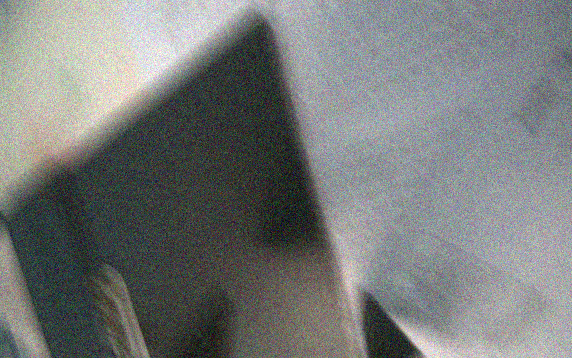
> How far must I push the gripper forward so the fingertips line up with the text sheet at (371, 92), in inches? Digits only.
1.1
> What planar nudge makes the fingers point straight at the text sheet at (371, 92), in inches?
right 1.4, then up 3.3
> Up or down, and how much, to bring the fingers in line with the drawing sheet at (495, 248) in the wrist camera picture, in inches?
up 1.4
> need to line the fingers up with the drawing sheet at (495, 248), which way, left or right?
right
